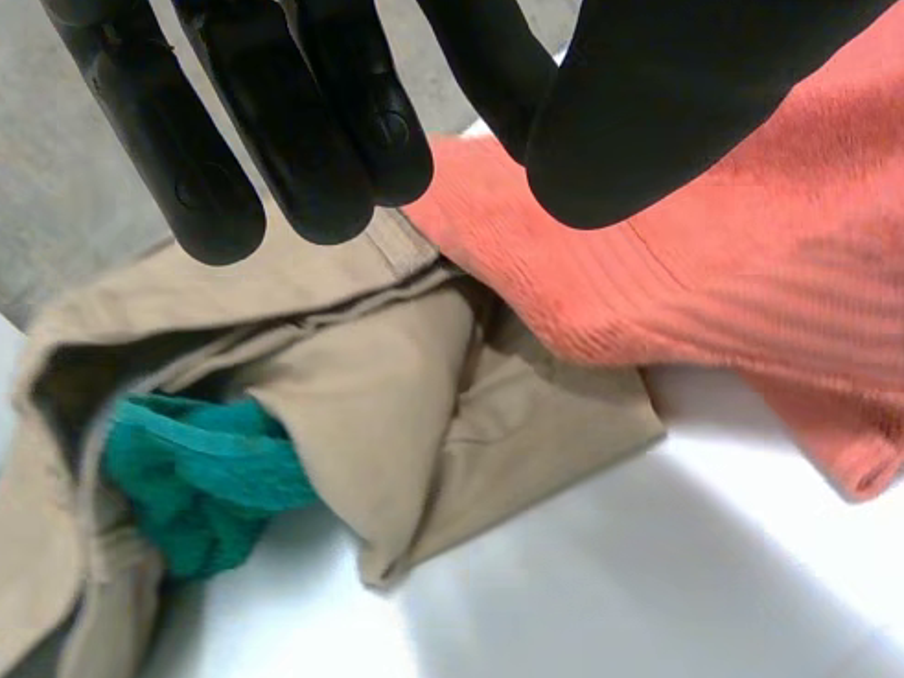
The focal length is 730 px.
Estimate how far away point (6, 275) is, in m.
0.599
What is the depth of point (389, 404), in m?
0.261
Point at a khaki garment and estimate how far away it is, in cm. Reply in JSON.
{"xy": [429, 415], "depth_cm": 26.1}
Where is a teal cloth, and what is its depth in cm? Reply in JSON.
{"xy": [203, 470], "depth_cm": 23.2}
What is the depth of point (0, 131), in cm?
57.3
